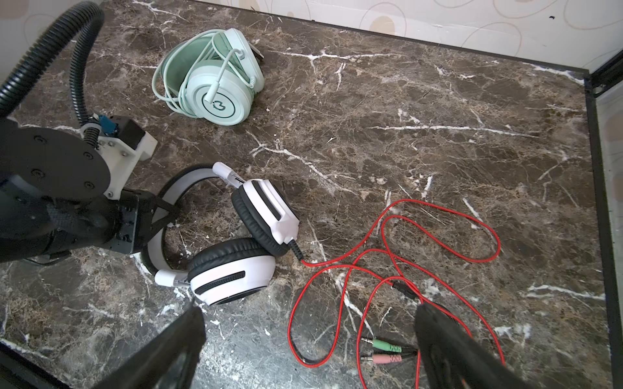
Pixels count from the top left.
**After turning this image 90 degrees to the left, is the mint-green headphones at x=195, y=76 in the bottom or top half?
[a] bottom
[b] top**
a

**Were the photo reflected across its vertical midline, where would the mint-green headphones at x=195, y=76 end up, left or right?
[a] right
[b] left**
a

